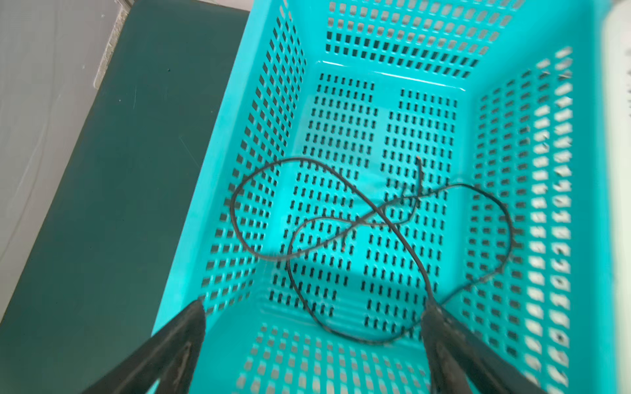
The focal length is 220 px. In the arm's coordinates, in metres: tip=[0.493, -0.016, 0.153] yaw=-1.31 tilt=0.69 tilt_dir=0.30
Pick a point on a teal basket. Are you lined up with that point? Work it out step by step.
Teal basket: at (364, 85)
Spot straight below the gripper: (313, 272)
Gap right in the picture ≈ 0.064 m
Gap up in the picture ≈ 0.204 m
Picture right, in the arm's axes = (cos(yaw), sin(yaw)) = (cos(-1.31), sin(-1.31)) = (0.258, -0.966)
Picture up, in the arm's axes = (-sin(yaw), cos(yaw)) = (0.966, 0.258)
Move = gap right · picture right + gap up · picture up = 0.064 · (0.258, -0.966) + 0.204 · (0.966, 0.258) = (0.214, -0.009) m
Target = tip + move = (0.493, -0.016) + (0.214, -0.009) = (0.707, -0.025) m
Distance to move = √(0.214² + (-0.009)²) = 0.214 m
Lined up (within 0.02 m)? 0.214 ≥ 0.02, so no
